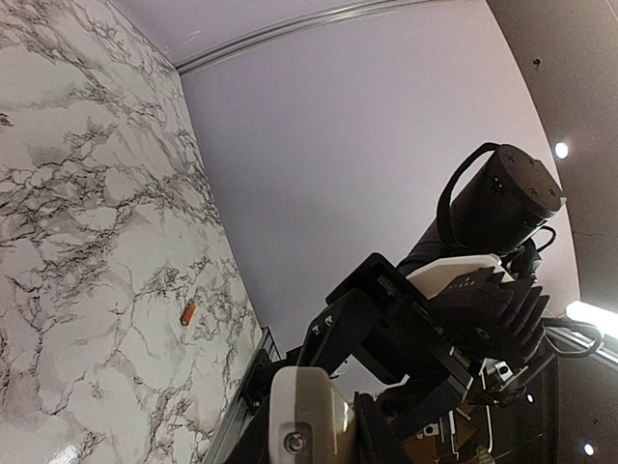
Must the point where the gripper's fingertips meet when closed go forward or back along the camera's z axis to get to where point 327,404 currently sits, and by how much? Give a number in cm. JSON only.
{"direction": "back", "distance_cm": 2.6}

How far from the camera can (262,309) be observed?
79.1cm

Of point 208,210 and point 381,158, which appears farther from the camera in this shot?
point 381,158

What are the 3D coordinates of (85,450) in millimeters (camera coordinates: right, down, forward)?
(-170, 157, 164)

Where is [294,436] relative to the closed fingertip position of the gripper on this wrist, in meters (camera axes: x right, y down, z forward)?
(-0.006, -0.010, -0.030)

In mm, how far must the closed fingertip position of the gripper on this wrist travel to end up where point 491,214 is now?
156

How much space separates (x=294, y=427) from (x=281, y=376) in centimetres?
1.4

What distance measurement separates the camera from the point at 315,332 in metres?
0.198

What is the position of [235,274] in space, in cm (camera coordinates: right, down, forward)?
(-17.9, 7.9, 71.4)

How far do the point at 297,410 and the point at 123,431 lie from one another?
253mm

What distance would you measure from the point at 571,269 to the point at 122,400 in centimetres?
109.4

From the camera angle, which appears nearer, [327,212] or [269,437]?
[269,437]

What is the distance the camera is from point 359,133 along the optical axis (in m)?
0.770

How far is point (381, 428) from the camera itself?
0.228 ft

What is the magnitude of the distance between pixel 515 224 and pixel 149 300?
14.46 inches

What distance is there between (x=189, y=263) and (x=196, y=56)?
587mm

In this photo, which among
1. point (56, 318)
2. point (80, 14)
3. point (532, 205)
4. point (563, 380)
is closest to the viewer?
point (532, 205)

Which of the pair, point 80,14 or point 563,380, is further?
point 563,380

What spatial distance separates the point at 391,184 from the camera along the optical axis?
2.541 feet

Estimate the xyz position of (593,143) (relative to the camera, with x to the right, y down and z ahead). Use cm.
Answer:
(188.3, -64.4, 158.4)

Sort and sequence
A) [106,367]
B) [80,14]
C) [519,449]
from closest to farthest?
1. [106,367]
2. [80,14]
3. [519,449]

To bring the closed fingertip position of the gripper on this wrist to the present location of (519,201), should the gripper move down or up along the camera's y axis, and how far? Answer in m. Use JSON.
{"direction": "up", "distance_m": 0.075}

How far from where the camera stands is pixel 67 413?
0.166 metres

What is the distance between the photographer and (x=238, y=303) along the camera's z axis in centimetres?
65.7

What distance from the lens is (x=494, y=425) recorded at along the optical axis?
280.6 centimetres

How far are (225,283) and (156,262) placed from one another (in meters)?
0.243

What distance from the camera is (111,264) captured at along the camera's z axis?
29.2 cm
